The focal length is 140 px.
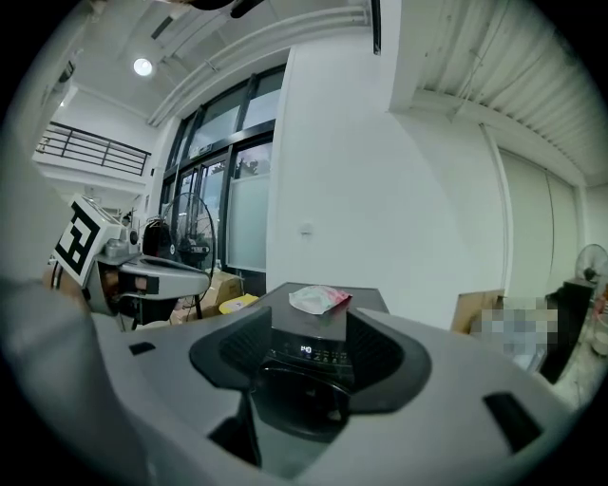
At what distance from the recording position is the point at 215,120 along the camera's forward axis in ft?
7.263

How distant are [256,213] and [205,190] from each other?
1305mm

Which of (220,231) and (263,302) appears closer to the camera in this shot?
(263,302)

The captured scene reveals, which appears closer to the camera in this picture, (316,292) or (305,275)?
(316,292)

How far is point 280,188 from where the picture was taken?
4.145 feet

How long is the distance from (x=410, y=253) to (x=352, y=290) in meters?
0.565

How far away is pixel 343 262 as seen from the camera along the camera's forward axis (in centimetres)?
109.1

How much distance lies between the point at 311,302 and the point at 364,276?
658 millimetres

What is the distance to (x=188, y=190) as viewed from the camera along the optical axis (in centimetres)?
221.5

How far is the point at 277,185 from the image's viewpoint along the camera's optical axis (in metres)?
1.257

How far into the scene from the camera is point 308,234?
46.53 inches

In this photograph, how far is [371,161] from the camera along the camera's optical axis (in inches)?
39.97

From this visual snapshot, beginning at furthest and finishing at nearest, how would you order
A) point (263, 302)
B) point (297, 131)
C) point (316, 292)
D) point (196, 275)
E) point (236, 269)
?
point (236, 269) → point (297, 131) → point (263, 302) → point (316, 292) → point (196, 275)

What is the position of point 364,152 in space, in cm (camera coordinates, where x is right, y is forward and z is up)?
(46.7, 103.1, 73.0)

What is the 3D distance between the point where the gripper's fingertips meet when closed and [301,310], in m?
0.502

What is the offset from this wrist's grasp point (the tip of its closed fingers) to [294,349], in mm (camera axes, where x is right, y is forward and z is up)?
(-38, 286, -299)

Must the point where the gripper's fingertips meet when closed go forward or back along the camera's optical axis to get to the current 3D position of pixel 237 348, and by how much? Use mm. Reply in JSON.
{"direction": "back", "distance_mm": 44}

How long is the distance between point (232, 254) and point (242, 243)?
26.4cm

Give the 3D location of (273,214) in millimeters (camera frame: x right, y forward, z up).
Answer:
(-314, 1263, 230)

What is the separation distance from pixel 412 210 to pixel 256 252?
5.499 ft

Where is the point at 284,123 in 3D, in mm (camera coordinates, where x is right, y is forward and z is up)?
(-249, 1269, 1246)

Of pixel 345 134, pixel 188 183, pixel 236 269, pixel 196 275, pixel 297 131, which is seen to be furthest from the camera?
pixel 188 183

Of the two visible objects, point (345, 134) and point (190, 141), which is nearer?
point (345, 134)

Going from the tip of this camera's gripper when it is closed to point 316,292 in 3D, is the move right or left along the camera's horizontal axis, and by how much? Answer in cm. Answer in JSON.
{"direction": "right", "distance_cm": 4.3}

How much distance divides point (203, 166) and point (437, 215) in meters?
3.364

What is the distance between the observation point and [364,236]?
1.042m

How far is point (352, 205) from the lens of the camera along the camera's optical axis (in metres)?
1.068
